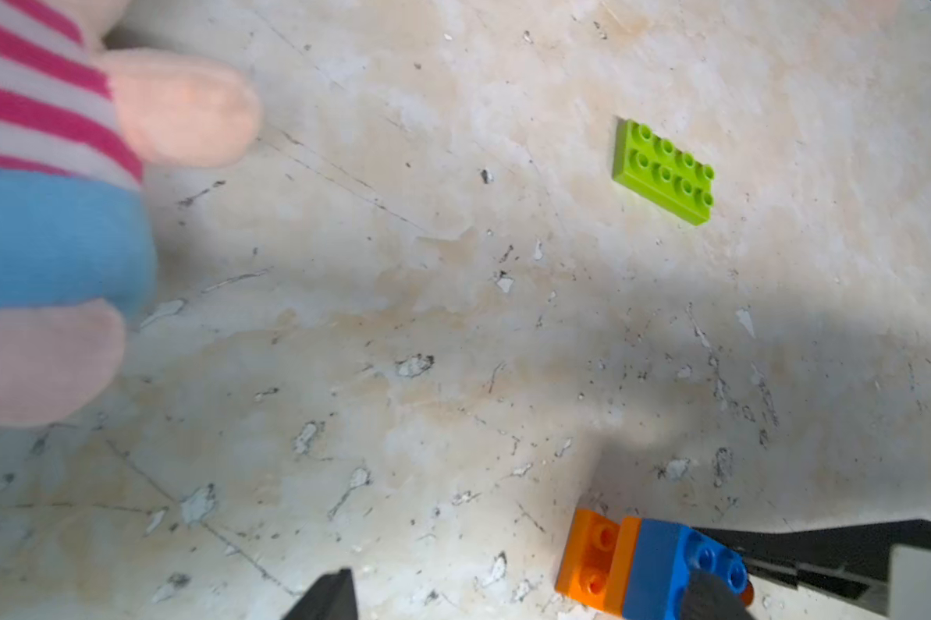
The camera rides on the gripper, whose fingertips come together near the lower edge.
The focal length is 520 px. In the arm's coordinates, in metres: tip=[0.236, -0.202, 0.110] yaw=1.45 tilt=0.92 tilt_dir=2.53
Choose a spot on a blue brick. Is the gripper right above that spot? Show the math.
Blue brick: at (673, 550)
Spot straight below the gripper: (367, 545)
Offset right in the picture ≈ 0.085 m
Offset up in the picture ≈ -0.002 m
Picture right, in the arm's axes = (cos(yaw), sin(yaw)) = (cos(1.45), sin(1.45)) = (0.121, 0.993)
Picture up, in the arm's axes = (-sin(yaw), cos(yaw)) = (-0.993, 0.121)
Move = offset right × picture right + offset up × picture up = 0.085 × (0.121, 0.993) + (-0.002) × (-0.993, 0.121) = (0.012, 0.084) m
Goal = tip + move = (0.236, -0.202) + (0.012, 0.084) = (0.248, -0.118) m
Distance to move = √(0.012² + 0.084²) = 0.085 m
Lined up (within 0.02 m)? 0.085 ≥ 0.02, so no
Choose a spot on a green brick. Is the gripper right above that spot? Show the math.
Green brick: at (658, 171)
Spot straight below the gripper: (367, 545)
Offset right in the picture ≈ 0.131 m
Offset up in the picture ≈ 0.163 m
Picture right, in the arm's axes = (cos(yaw), sin(yaw)) = (cos(1.45), sin(1.45)) = (0.121, 0.993)
Picture up, in the arm's axes = (-sin(yaw), cos(yaw)) = (-0.993, 0.121)
Move = offset right × picture right + offset up × picture up = 0.131 × (0.121, 0.993) + 0.163 × (-0.993, 0.121) = (-0.146, 0.150) m
Goal = tip + move = (0.236, -0.202) + (-0.146, 0.150) = (0.090, -0.052) m
Distance to move = √((-0.146)² + 0.150²) = 0.209 m
Lined up (within 0.02 m)? 0.209 ≥ 0.02, so no
